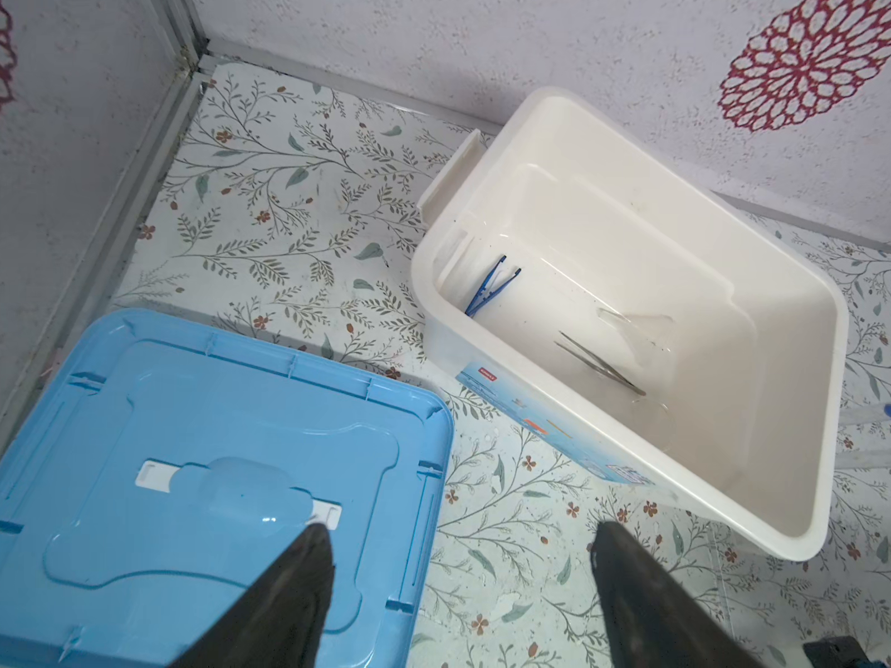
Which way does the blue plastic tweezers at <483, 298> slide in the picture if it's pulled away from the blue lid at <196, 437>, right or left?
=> right
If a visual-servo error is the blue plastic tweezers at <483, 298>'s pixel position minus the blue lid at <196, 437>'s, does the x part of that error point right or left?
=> right
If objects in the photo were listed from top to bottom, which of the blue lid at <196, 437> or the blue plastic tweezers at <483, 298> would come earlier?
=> the blue plastic tweezers
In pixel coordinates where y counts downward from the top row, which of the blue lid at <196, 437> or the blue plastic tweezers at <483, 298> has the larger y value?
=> the blue lid
